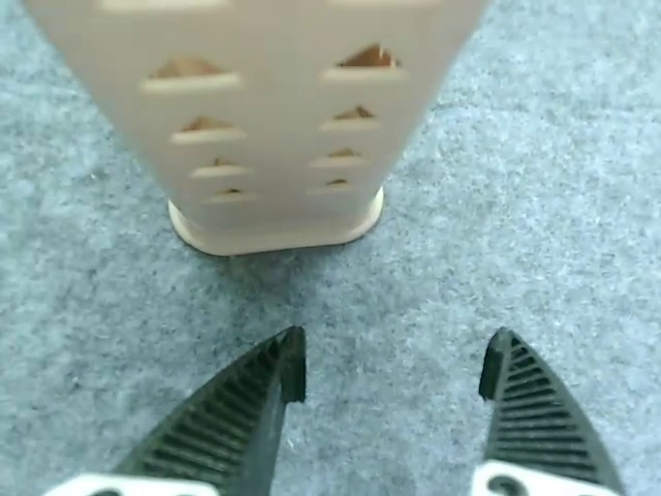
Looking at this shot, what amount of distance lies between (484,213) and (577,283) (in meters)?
0.042

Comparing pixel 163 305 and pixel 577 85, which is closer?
pixel 163 305

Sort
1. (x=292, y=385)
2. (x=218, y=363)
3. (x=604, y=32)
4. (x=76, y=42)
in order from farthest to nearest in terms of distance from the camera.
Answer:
(x=604, y=32) → (x=218, y=363) → (x=292, y=385) → (x=76, y=42)

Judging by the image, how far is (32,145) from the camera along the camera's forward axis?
15.7 centimetres

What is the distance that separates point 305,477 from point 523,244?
109mm

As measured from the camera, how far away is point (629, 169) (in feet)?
0.601

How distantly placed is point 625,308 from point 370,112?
13.4 centimetres

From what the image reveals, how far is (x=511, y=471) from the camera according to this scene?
0.074 m

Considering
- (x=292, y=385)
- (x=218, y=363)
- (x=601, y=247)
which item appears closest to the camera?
(x=292, y=385)

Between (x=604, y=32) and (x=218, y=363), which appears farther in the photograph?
(x=604, y=32)

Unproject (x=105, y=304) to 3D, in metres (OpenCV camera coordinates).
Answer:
(-0.075, 0.018, 0.148)

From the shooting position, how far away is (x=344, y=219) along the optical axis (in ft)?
0.482

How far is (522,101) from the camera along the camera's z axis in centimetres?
18.5

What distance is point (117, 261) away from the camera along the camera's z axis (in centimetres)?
15.2

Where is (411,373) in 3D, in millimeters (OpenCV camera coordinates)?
(23, 41, 154)

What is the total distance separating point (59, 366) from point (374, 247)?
106 mm

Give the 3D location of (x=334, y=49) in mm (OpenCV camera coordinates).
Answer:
(-1, -30, 70)

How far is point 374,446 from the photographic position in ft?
0.485

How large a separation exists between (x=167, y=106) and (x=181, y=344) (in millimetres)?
92

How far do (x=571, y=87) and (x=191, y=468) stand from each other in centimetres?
19.2

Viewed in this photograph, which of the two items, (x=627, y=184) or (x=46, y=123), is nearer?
(x=46, y=123)

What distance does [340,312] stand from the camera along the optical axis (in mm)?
156

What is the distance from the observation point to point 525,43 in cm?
19.2
